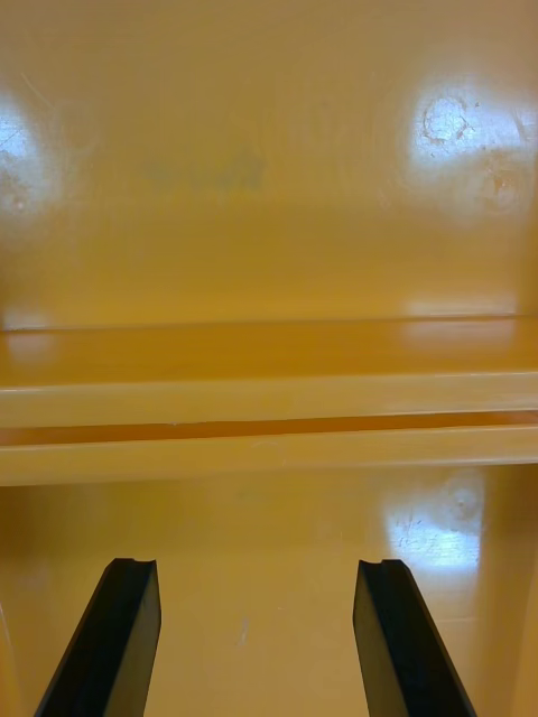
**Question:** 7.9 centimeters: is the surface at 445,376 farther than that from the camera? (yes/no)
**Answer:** yes

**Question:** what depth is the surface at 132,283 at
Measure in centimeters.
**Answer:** Depth: 19.8 centimeters.

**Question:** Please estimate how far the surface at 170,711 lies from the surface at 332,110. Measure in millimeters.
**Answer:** Looks like 346 millimeters.

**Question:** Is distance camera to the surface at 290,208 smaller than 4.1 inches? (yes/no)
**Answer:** no

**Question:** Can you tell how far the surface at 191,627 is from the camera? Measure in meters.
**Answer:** Looks like 0.254 meters.

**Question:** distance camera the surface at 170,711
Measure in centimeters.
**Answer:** Depth: 27.2 centimeters.

